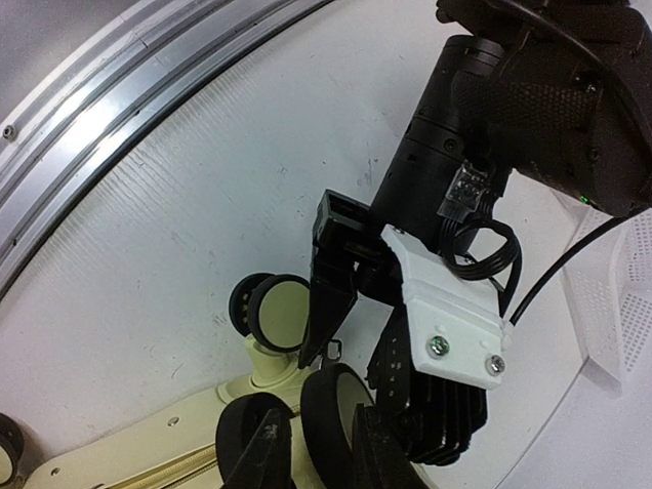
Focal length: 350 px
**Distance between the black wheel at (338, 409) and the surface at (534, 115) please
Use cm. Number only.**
11

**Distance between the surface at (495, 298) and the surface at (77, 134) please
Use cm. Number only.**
28

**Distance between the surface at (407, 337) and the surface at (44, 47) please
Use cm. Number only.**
31

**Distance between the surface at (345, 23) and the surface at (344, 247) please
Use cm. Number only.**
24

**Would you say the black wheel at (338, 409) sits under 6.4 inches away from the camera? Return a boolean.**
true

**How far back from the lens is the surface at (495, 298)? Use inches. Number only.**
5

